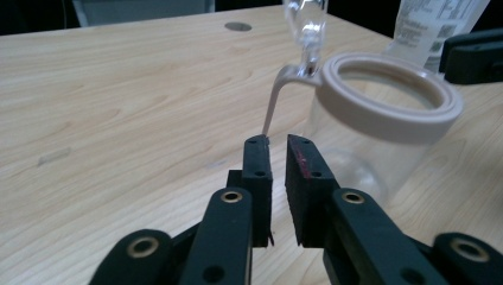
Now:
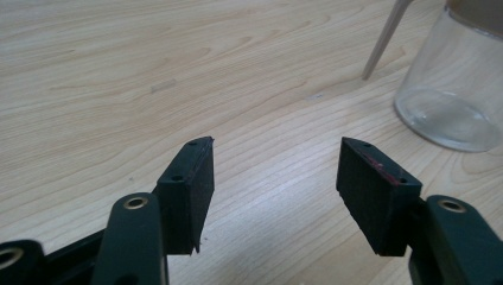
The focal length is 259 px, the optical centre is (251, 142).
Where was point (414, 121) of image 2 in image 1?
hidden
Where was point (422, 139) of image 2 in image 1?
hidden
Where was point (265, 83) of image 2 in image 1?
[168, 150]
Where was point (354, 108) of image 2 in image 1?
hidden
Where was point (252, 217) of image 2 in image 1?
out of view
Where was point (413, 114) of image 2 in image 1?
hidden
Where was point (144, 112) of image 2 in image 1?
[21, 191]
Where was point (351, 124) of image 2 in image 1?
hidden
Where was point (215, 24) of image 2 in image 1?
[133, 81]
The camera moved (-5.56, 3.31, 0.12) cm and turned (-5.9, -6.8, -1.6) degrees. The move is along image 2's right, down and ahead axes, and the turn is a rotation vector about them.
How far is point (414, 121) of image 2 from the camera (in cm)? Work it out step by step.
Match in image 1: hidden, so can't triangulate
Depth ≈ 18.6 cm
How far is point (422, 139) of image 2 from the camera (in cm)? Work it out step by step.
Match in image 1: hidden, so can't triangulate
Depth ≈ 18.6 cm
